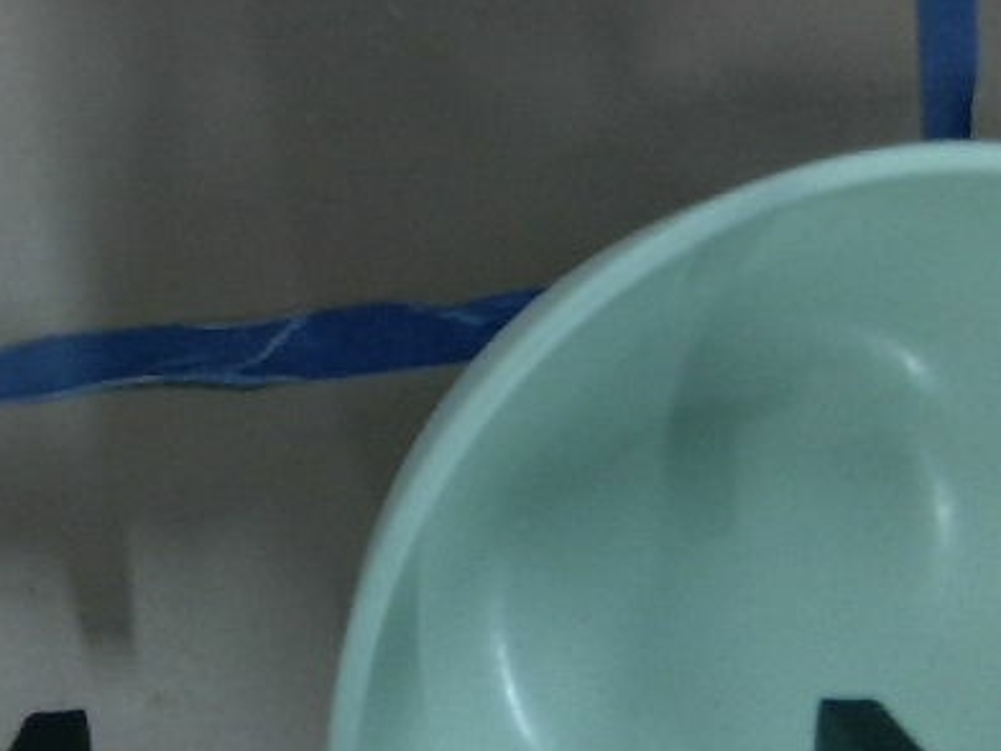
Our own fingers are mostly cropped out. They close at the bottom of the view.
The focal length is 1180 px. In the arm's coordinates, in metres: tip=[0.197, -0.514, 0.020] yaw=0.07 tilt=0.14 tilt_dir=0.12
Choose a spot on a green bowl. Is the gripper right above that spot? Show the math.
Green bowl: pixel (826, 440)
Spot straight below the gripper: (446, 730)
Gap right in the image ≈ 0.063 m
Gap up in the image ≈ 0.034 m
Image right, in the arm's axes = (cos(yaw), sin(yaw)) = (cos(0.07), sin(0.07)) = (0.998, 0.070)
Image up, in the arm's axes = (-sin(yaw), cos(yaw)) = (-0.070, 0.998)
Move = gap right × image right + gap up × image up = 0.063 × (0.998, 0.070) + 0.034 × (-0.070, 0.998) = (0.060, 0.038) m
New position = tip + move = (0.197, -0.514) + (0.060, 0.038) = (0.257, -0.476) m
Distance to move = √(0.060² + 0.038²) = 0.071 m
Lined up (within 0.02 m)? 0.071 ≥ 0.02, so no
